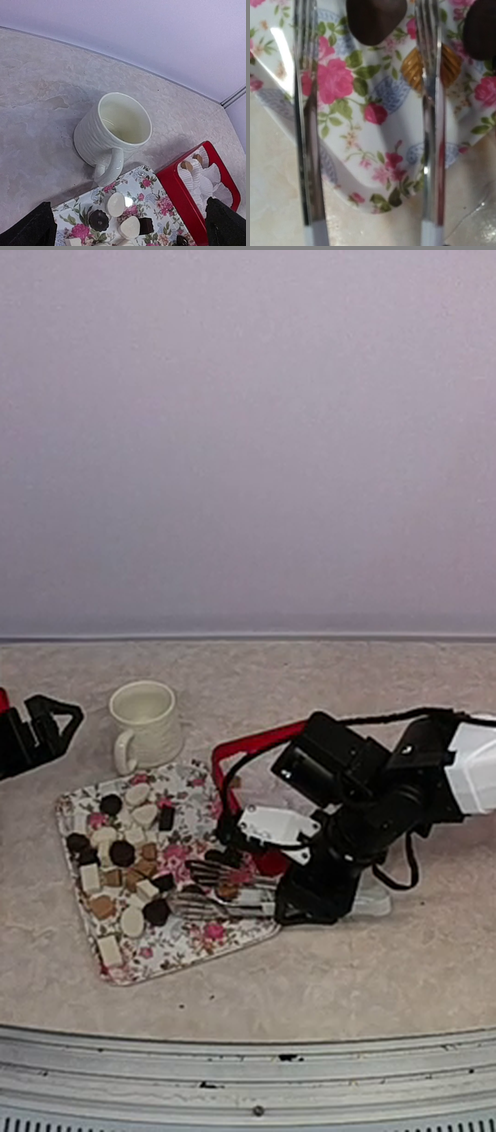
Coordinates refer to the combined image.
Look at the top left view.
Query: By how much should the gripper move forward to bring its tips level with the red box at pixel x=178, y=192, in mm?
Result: The red box at pixel x=178, y=192: 143 millimeters.
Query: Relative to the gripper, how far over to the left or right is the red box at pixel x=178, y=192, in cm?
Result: From here, 8.7 centimeters to the right.
